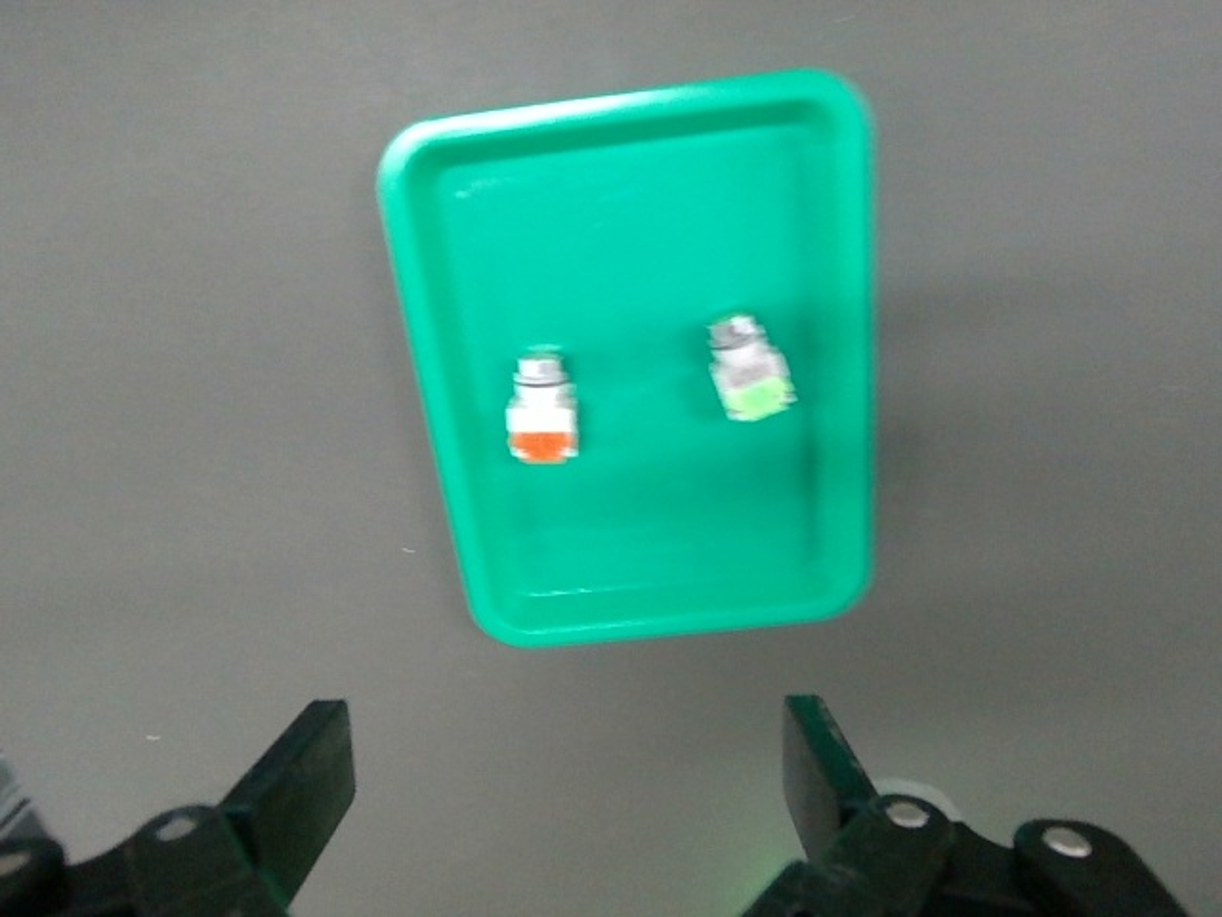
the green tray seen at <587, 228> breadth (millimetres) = 265
